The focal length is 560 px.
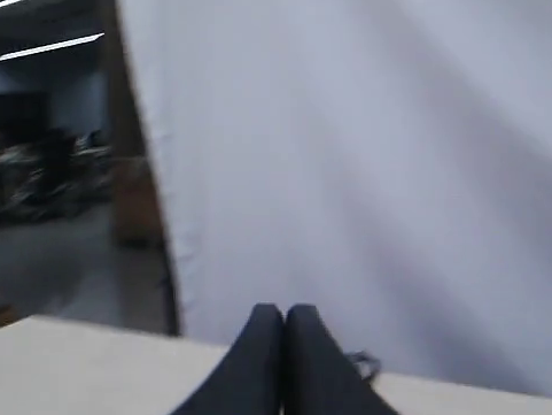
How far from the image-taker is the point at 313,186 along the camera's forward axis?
1.132m

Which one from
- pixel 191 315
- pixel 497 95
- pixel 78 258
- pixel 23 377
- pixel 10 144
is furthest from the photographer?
pixel 10 144

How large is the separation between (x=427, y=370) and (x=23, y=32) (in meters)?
5.725

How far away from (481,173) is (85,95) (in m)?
5.592

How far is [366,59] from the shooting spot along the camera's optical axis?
104.1 centimetres

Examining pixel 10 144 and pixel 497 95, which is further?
pixel 10 144

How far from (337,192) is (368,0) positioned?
1.165 ft

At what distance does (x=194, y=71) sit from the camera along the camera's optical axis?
1259mm

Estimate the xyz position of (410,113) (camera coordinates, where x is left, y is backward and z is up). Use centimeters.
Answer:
(-23.8, -100.6, 16.7)

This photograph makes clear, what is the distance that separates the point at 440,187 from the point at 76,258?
4.119 m

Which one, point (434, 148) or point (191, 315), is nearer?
point (434, 148)

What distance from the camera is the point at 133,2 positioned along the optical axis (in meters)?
1.224

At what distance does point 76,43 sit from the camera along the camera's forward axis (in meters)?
5.694

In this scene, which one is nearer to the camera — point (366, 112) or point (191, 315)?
point (366, 112)

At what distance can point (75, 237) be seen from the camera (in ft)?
16.875

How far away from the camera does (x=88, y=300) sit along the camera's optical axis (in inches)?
137.13

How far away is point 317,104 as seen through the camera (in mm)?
1107

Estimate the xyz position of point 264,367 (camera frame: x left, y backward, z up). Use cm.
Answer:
(0.2, -8.9, -2.5)

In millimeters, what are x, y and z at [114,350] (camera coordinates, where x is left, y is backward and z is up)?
(252, -883, -222)

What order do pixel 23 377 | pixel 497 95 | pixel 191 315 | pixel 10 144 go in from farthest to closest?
pixel 10 144, pixel 191 315, pixel 497 95, pixel 23 377

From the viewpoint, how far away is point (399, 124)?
1019mm

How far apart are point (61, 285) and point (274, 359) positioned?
13.324 ft

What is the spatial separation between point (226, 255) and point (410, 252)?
445mm
